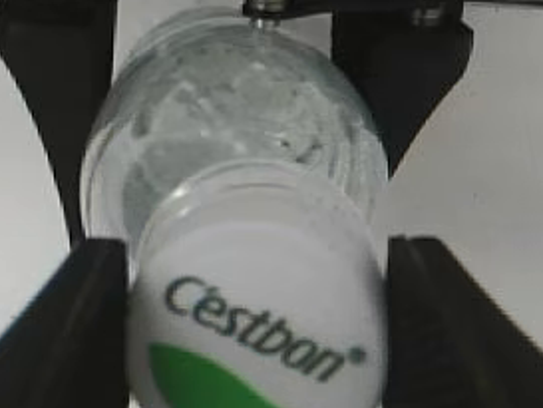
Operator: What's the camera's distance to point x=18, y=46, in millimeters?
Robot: I'd estimate 190mm.
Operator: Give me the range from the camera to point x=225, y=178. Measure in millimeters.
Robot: Looks like 118mm.
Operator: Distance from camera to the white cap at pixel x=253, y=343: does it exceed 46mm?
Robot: yes
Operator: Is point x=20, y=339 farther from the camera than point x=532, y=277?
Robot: no
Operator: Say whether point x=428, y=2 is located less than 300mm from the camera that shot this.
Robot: yes
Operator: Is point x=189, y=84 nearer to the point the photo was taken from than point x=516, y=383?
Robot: no
